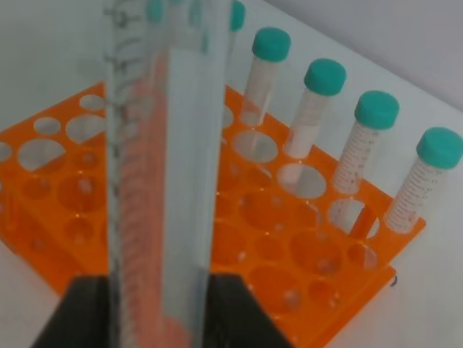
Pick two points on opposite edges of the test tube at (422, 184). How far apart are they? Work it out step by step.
Real size ≈ 6.4 cm
Edges: (398, 232), (450, 130)
Size in the image = √((450 − 398)² + (232 − 130)²) = 114 px
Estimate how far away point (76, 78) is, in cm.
53.5
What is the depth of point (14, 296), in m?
0.39
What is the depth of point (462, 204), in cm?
48.9
